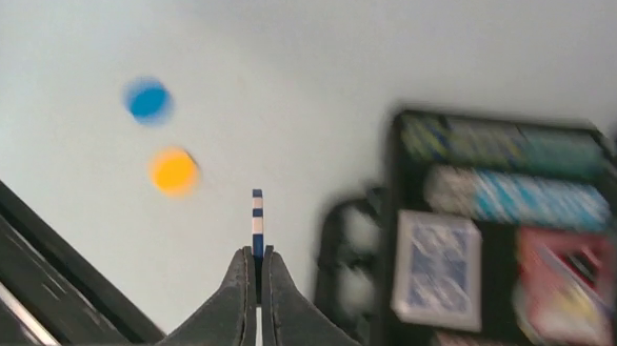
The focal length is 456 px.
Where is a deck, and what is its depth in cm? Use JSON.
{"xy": [438, 269], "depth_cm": 39.5}
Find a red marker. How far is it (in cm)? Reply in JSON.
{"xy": [566, 284], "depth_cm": 37.6}
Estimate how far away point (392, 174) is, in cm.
42.9
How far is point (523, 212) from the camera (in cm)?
40.2
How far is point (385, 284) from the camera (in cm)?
39.8
